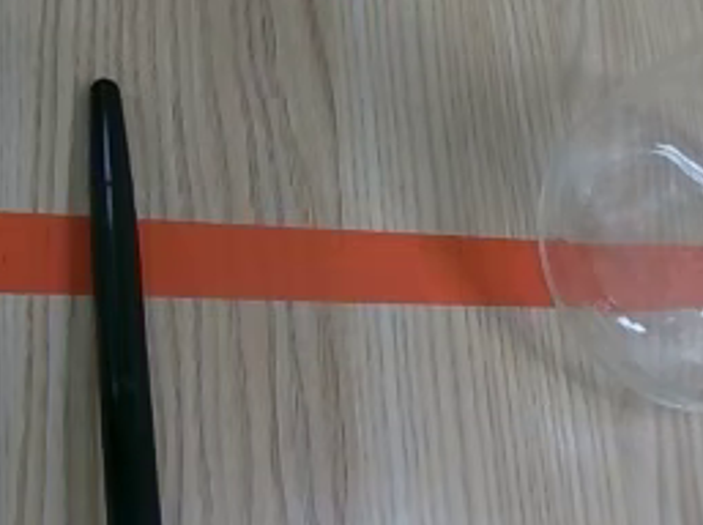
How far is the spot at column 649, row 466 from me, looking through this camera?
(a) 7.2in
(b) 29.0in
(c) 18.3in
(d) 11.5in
d
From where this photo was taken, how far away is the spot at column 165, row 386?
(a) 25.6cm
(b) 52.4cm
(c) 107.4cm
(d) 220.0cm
a
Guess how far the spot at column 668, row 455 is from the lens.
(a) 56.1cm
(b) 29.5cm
b
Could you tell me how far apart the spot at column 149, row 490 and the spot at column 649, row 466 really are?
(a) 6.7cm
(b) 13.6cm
b
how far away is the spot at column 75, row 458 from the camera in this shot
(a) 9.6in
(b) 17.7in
a
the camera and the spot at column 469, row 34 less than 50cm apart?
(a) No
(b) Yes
b
